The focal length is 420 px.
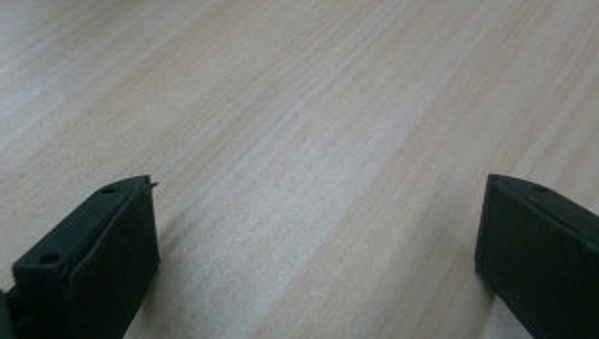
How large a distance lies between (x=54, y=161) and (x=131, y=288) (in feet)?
0.20

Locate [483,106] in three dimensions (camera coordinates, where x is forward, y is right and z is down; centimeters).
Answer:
(12.9, 5.6, -1.9)

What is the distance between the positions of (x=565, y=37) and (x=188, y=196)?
0.449 ft

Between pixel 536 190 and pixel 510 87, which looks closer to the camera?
pixel 536 190

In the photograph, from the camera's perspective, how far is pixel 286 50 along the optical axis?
13.8 centimetres

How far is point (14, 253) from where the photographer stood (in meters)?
0.10

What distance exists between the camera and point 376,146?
12.1 centimetres

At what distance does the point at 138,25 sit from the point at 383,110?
88 mm

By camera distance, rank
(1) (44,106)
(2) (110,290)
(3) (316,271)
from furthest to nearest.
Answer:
1. (1) (44,106)
2. (3) (316,271)
3. (2) (110,290)

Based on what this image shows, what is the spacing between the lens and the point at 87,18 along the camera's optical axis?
14.2 cm

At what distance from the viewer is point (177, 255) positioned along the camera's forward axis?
0.337 ft

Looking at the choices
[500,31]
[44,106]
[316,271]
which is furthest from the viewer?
[500,31]

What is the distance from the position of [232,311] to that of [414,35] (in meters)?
0.11

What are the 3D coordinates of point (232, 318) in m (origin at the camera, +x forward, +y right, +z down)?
(0.096, -0.016, 0.035)

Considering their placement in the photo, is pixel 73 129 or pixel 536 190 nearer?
pixel 536 190

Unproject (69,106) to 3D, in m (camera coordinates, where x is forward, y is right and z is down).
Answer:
(0.124, -0.070, -0.019)

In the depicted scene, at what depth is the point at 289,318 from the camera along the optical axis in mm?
96

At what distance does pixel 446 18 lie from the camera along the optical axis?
0.485 ft

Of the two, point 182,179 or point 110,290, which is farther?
point 182,179

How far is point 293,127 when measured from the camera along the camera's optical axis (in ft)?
0.40

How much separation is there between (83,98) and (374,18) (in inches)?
3.95

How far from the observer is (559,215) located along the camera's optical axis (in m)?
0.07

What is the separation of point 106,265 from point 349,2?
12.4 centimetres
